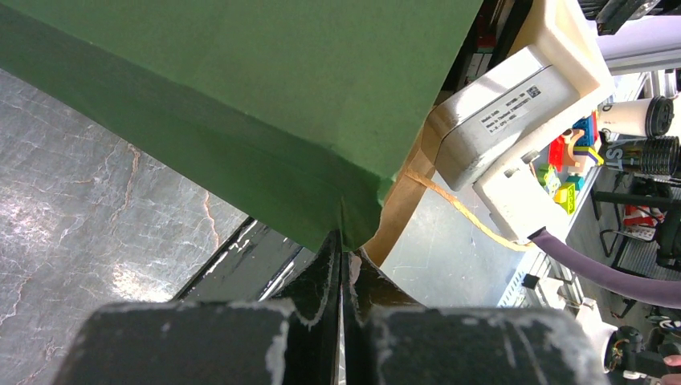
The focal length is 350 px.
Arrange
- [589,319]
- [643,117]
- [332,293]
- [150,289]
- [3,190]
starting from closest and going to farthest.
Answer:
[332,293] < [3,190] < [150,289] < [643,117] < [589,319]

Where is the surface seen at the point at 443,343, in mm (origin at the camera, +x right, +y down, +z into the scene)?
(9, 14, 31)

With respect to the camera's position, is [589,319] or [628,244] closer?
[589,319]

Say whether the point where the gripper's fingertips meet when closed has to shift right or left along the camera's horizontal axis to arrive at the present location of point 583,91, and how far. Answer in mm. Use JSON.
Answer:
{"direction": "right", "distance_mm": 72}

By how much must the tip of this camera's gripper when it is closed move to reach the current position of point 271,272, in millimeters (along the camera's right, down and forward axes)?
(-74, 61, 203)

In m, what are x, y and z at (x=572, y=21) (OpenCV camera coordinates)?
(0.067, -0.051, 0.101)

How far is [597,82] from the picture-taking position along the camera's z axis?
97 mm

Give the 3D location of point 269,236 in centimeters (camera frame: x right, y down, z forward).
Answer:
(-7.7, 4.3, 34.9)

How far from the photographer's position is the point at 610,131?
0.794 metres

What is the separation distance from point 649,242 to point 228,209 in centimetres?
436.4

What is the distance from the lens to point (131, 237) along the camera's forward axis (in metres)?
0.276

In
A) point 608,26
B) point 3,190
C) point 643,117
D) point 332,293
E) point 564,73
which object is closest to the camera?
point 332,293

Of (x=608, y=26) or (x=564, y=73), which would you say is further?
(x=608, y=26)

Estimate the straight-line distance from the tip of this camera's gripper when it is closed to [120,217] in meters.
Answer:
0.213

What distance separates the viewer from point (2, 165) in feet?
0.745

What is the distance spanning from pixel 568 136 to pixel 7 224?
0.822m

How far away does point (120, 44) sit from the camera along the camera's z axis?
0.365 ft

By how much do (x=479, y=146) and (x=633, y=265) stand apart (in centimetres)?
444.9

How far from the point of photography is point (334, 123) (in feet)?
0.296

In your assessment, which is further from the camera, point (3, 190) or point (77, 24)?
point (3, 190)

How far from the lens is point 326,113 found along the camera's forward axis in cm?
9.1

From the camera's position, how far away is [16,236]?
235 mm

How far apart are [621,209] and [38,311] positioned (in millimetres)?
4521

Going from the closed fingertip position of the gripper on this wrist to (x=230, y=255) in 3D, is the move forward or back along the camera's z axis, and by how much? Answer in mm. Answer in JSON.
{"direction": "forward", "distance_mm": 178}

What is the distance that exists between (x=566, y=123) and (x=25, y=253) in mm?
327

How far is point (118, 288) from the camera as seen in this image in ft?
0.903

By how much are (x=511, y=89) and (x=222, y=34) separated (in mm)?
89
